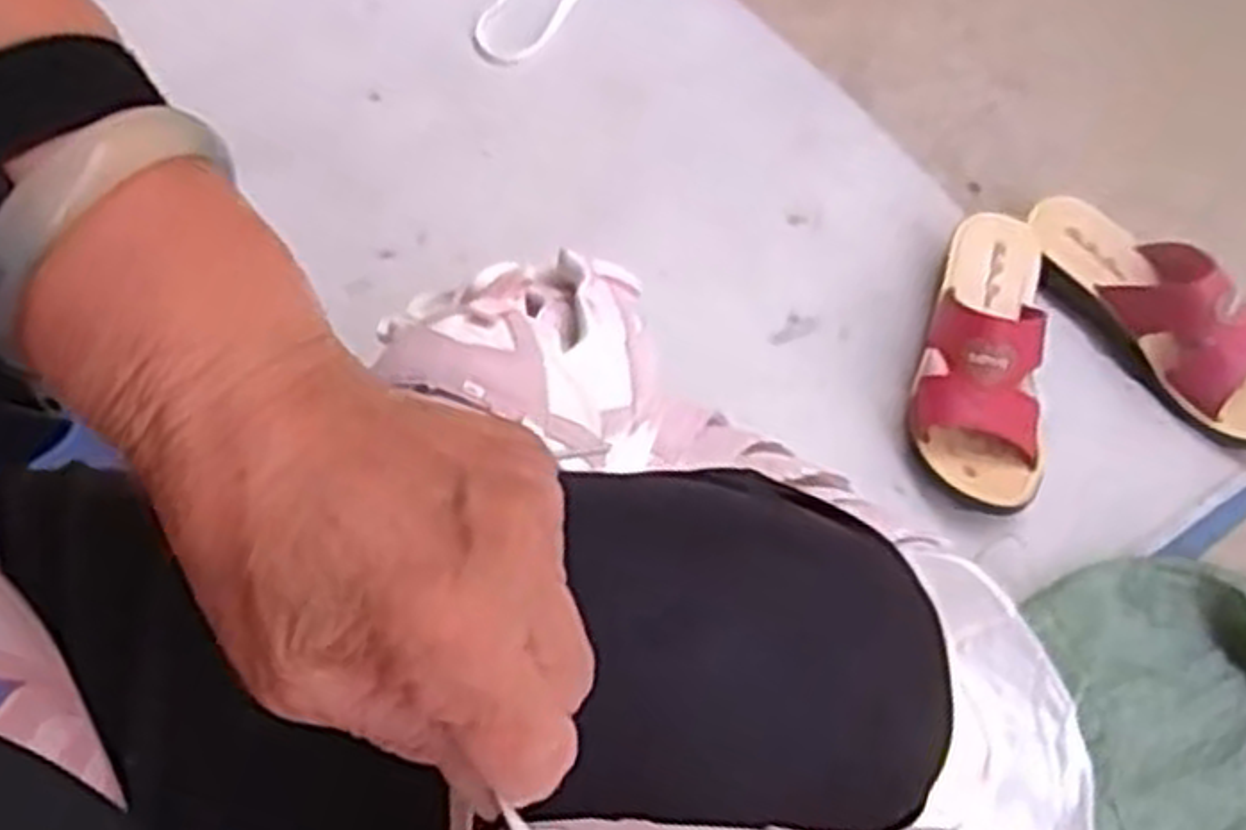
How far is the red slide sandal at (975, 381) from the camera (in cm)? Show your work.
Edge pixels: (982, 212), (973, 508)
Real size ≈ 20.1 cm
Size in pixels = √((982 − 973)² + (508 − 212)²) = 296 px
Focal length ≈ 1270 px
Distance from the camera = focal length × real size ÷ size in pixels = 1270 × 20.1 ÷ 296 = 86.2 cm
